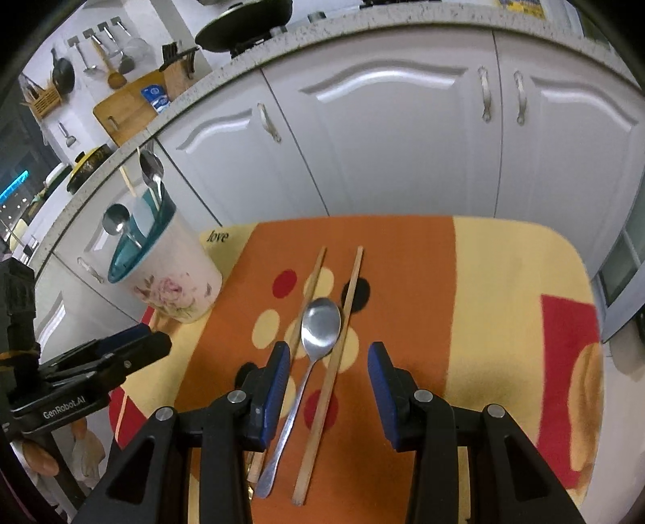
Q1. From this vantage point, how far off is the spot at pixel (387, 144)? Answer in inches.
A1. ~17.2 in

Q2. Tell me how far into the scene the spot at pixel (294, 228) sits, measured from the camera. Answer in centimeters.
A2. ~31.2 cm

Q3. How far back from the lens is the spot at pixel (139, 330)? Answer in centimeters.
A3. ~17.8 cm

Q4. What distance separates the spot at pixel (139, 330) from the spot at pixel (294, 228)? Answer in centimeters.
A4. ~21.8 cm

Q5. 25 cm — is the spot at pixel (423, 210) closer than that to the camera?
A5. no

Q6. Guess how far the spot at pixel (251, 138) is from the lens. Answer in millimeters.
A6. ~511 mm

